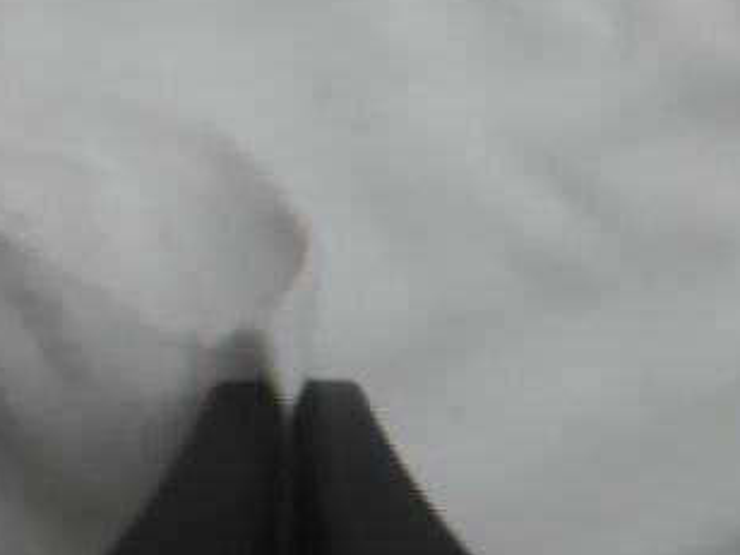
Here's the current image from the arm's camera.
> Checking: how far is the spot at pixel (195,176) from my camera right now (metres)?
0.151 metres
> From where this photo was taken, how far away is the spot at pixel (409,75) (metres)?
0.159 metres
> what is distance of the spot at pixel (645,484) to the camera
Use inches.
6.9 inches
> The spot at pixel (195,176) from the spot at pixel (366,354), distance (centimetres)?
3.4 centimetres
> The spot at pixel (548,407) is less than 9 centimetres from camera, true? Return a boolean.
false
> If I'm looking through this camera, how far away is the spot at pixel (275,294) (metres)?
0.151 metres
